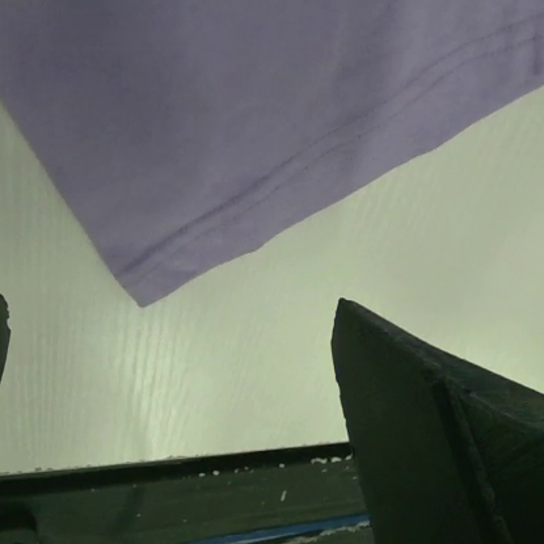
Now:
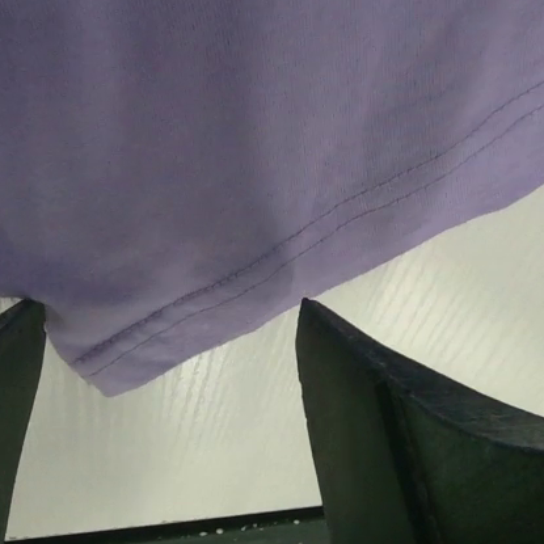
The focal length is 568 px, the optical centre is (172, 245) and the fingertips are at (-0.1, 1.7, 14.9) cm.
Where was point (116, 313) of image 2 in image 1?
[155, 222]
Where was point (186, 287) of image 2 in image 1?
[206, 205]
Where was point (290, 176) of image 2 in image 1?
[283, 113]
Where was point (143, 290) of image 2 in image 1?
[174, 204]
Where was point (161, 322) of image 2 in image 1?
[186, 237]
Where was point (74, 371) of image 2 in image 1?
[119, 279]
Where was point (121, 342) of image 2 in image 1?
[156, 254]
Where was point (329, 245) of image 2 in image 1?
[311, 173]
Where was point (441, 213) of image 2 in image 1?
[390, 149]
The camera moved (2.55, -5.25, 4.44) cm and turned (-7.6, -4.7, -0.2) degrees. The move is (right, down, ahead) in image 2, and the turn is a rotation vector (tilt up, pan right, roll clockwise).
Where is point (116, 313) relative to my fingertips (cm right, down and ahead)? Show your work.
Match in image 1: (155, 222)
Lens distortion: small
Corrected for the turn = (155, 222) rotated by (7.6, 4.7, 0.2) degrees = (202, 146)
Parallax in y = 146 - 313 = -167 px
Pixels from centre = 146 - 245 = -99 px
Depth = (focal length · move down - pixels from centre · move ahead) / parallax = (568 · (-5.25) - (-99) · 4.44) / (-167) = (-2982 - (-439.56)) / (-167) = -2542.44 / (-167) = 15.2 cm
Right of the camera = (x - centre x) · depth / focal length = (116 - 172) · 15.2 / 568 = -1.5 cm
Down from the camera = (y - centre y) · depth / focal length = (313 - 245) · 15.2 / 568 = 1.8 cm
Offset = (right, down, depth) - fingertips = (-1.5, 1.8, 15.2) - (-0.1, 1.7, 14.9) = (-1.4, 0.1, 0.3) cm
Between the fingers? yes
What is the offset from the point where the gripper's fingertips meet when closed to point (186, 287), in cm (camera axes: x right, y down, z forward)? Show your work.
Match in image 1: (206, 205)
Lens distortion: small
Corrected for the turn = (206, 205) rotated by (7.6, 4.7, 0.2) degrees = (255, 128)
Parallax in y = 128 - 287 = -159 px
Pixels from centre = 128 - 245 = -117 px
Depth = (focal length · move down - pixels from centre · move ahead) / parallax = (568 · (-5.25) - (-117) · 4.44) / (-159) = (-2982 - (-519.48)) / (-159) = -2462.52 / (-159) = 15.5 cm
Right of the camera = (x - centre x) · depth / focal length = (186 - 172) · 15.5 / 568 = 0.4 cm
Down from the camera = (y - centre y) · depth / focal length = (287 - 245) · 15.5 / 568 = 1.1 cm
Offset = (right, down, depth) - fingertips = (0.4, 1.1, 15.5) - (-0.1, 1.7, 14.9) = (0.5, -0.6, 0.6) cm
Between the fingers? maybe
